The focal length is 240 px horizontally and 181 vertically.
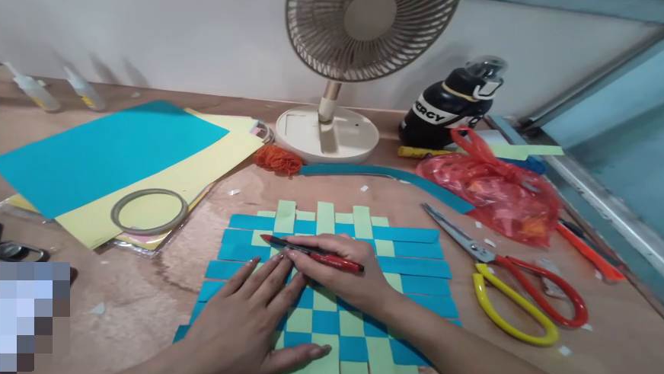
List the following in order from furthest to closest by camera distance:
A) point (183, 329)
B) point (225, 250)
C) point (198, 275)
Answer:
1. point (225, 250)
2. point (198, 275)
3. point (183, 329)

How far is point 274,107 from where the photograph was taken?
50.6 centimetres

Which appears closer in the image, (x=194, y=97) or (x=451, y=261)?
(x=451, y=261)

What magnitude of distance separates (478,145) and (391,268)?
0.286 metres

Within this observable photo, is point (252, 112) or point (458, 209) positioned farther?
point (252, 112)

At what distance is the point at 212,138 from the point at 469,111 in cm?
42.2

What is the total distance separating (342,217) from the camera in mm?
358

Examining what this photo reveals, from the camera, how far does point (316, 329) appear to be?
25.8 cm

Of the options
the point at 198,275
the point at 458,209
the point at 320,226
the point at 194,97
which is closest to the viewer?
the point at 198,275

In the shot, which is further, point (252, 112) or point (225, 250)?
point (252, 112)

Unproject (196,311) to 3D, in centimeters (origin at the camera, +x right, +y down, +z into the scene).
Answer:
(-14.6, 17.6, 23.7)

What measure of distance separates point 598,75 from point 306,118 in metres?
0.570

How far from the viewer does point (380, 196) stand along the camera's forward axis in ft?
1.324

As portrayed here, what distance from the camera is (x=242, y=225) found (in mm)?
314

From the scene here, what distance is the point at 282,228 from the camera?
0.323 metres

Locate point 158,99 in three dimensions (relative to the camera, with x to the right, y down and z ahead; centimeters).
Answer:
(-36.7, -24.5, 45.1)

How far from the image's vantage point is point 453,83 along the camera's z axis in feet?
1.325

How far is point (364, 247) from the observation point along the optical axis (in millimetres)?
255

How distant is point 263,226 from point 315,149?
184 millimetres

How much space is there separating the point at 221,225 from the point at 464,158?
41.6cm

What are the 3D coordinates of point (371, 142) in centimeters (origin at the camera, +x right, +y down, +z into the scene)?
(6.5, -10.3, 43.1)

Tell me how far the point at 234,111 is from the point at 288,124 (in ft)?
0.503

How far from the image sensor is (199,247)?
0.281 meters
